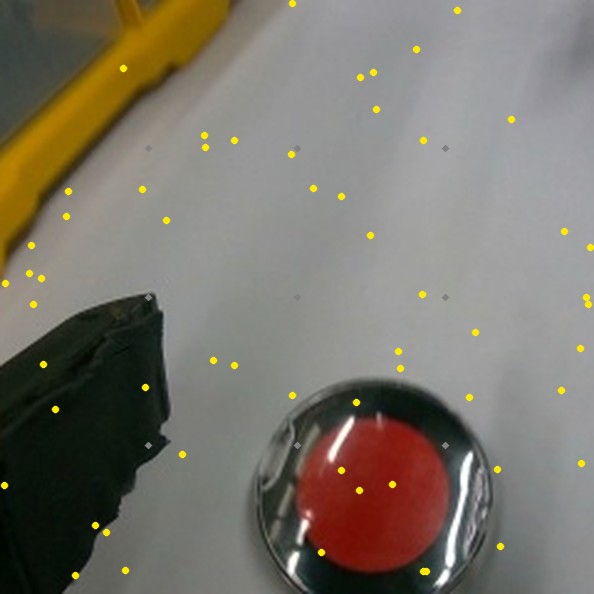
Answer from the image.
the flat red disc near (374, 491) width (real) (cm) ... 3.9
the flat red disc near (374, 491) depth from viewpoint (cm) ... 14.0
